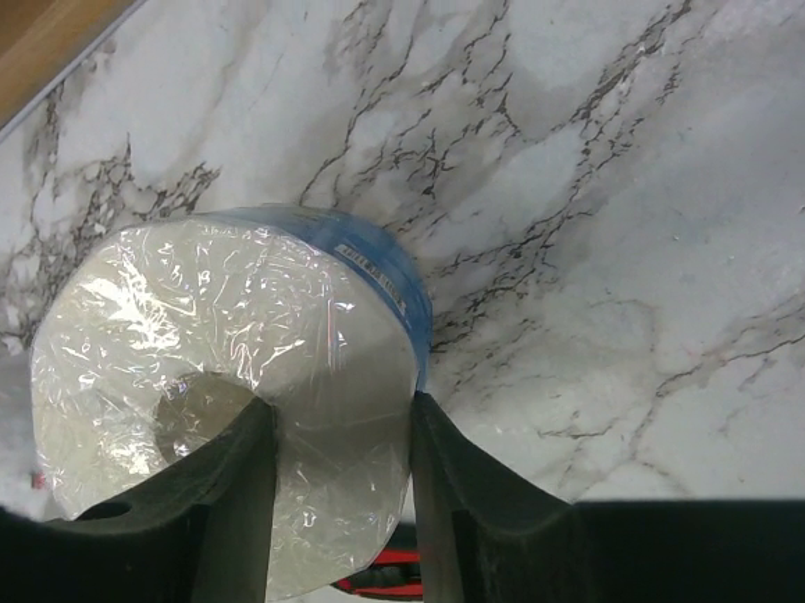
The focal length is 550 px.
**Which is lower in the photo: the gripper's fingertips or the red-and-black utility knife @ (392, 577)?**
the red-and-black utility knife @ (392, 577)

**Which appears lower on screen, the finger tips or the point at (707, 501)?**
the point at (707, 501)

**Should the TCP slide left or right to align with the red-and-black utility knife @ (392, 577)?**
right

